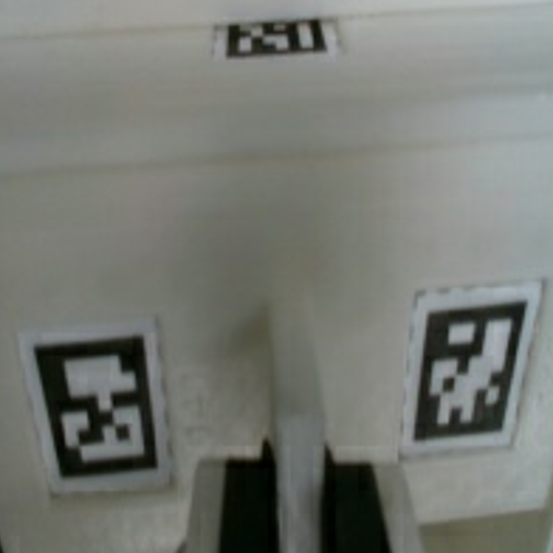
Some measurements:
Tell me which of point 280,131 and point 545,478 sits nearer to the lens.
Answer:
point 280,131
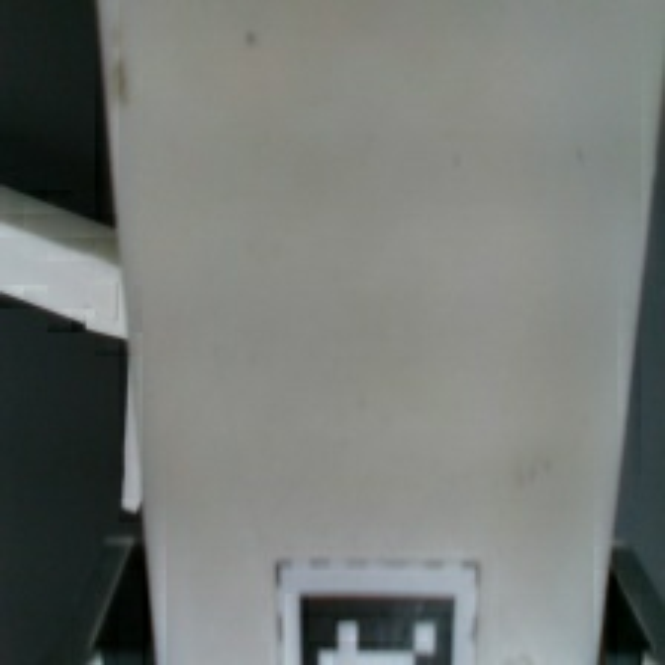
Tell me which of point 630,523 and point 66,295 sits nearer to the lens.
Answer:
point 66,295
